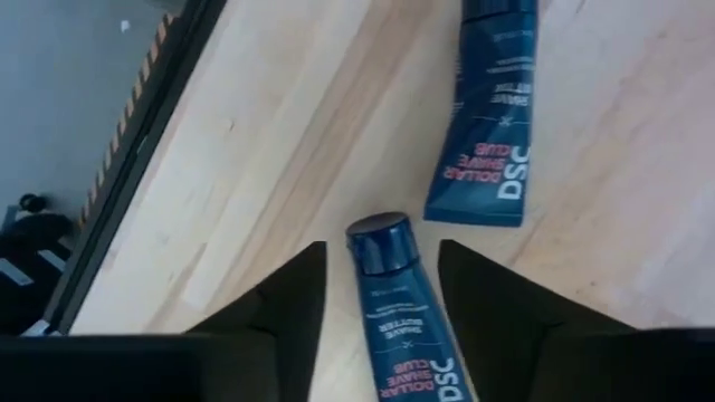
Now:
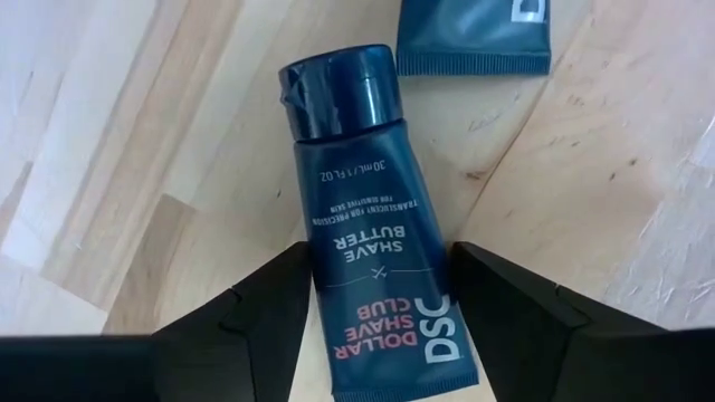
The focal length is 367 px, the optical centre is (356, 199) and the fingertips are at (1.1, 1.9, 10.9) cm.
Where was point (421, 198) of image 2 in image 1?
[433, 303]
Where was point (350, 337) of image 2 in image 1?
[390, 383]
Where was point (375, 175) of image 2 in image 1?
[402, 292]
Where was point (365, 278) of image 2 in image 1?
[399, 348]
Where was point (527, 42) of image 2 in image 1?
[507, 209]
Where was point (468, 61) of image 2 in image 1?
[470, 217]
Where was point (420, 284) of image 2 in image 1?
[434, 352]
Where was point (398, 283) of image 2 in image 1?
[420, 351]
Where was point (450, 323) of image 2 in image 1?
[454, 376]
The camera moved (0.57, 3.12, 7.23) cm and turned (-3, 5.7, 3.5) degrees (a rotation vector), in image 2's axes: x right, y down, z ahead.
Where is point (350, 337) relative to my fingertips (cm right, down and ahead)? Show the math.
In image 1: (390, 383)
Lens distortion: small, but the shift is too small to rely on once the turn is undone
Estimated depth ≈ 9.0 cm
Right of the camera = (x - centre x) × depth / focal length = (350 - 356) × 9.0 / 367 = -0.1 cm
Down from the camera = (y - centre y) × depth / focal length = (337 - 199) × 9.0 / 367 = 3.4 cm
From the fingertips = (right, down, depth) - fingertips = (-0.1, 3.4, 9.0) - (1.1, 1.9, 10.9) = (-1.2, 1.5, -1.9) cm
Would closing now pinch that exact spot? yes
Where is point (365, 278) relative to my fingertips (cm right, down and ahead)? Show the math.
In image 1: (399, 348)
Lens distortion: too large to triangulate
Estimated depth ≈ 9.0 cm
Right of the camera = (x - centre x) × depth / focal length = (365 - 356) × 9.0 / 367 = 0.2 cm
Down from the camera = (y - centre y) × depth / focal length = (278 - 199) × 9.0 / 367 = 1.9 cm
From the fingertips = (right, down, depth) - fingertips = (0.2, 1.9, 9.0) - (1.1, 1.9, 10.9) = (-0.9, 0.0, -1.9) cm
Would closing now pinch that exact spot? yes
